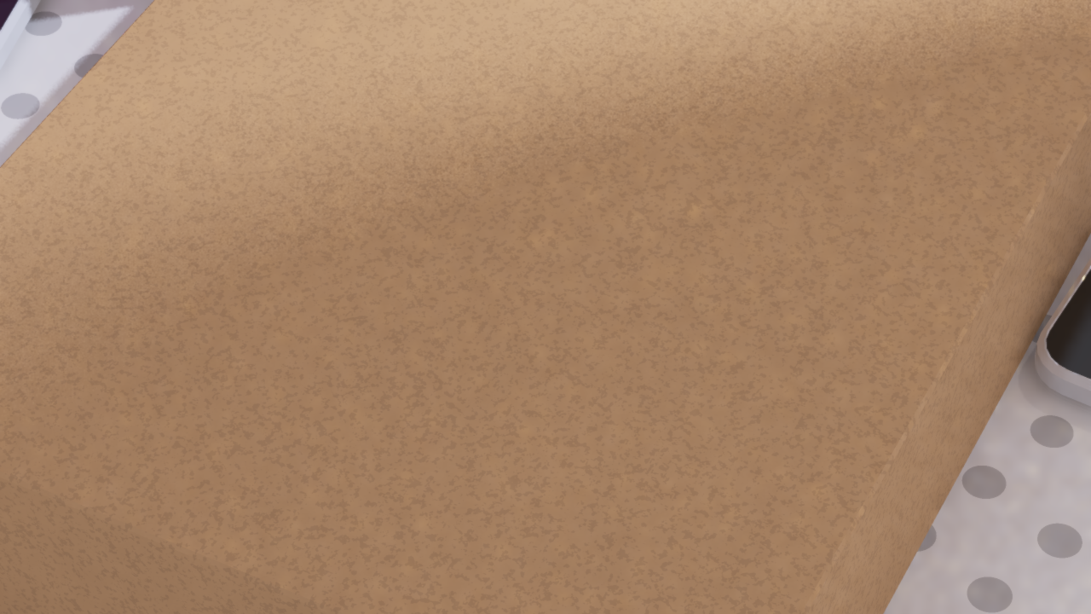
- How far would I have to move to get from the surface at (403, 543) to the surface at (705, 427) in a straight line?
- 68 mm
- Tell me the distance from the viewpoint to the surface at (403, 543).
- 581 mm
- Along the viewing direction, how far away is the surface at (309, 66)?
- 679 mm
